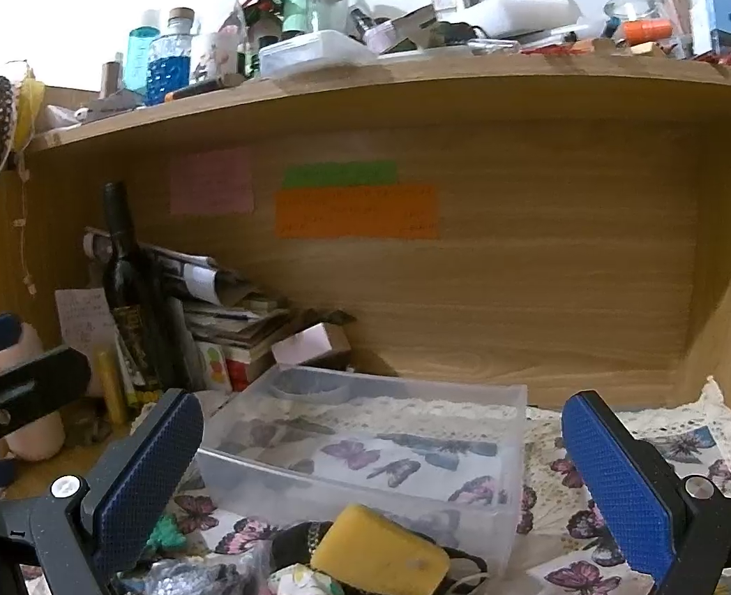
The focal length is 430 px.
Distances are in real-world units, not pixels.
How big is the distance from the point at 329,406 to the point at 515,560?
260mm

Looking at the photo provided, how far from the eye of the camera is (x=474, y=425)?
43.3cm

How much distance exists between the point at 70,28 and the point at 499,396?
3.270 feet

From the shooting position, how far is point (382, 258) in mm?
515

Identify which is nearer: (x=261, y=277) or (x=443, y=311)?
(x=443, y=311)

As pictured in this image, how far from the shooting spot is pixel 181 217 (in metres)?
0.585

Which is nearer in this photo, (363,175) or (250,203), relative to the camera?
(363,175)

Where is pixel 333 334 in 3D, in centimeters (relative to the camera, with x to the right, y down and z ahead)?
(-3.8, 4.4, 50.8)

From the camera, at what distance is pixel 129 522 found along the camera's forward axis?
0.226ft

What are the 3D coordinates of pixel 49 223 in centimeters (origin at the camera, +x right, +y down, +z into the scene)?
(-40.5, -8.8, 43.7)

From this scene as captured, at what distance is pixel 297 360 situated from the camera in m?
0.491

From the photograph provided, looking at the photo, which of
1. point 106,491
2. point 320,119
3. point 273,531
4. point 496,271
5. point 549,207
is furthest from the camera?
point 496,271

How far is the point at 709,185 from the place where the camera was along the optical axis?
34.7 centimetres

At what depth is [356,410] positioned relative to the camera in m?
0.458

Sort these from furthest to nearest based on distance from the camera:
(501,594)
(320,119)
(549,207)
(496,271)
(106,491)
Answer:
(496,271)
(549,207)
(320,119)
(501,594)
(106,491)

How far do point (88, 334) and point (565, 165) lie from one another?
61.2 cm

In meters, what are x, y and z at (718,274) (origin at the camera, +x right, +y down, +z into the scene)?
(0.370, -0.019, 0.341)

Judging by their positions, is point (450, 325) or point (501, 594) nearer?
point (501, 594)

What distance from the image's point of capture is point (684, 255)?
402 millimetres

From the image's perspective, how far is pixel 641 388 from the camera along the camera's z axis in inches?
17.93

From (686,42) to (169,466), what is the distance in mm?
462

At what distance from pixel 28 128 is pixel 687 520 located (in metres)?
0.579

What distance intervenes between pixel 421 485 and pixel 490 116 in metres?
0.360
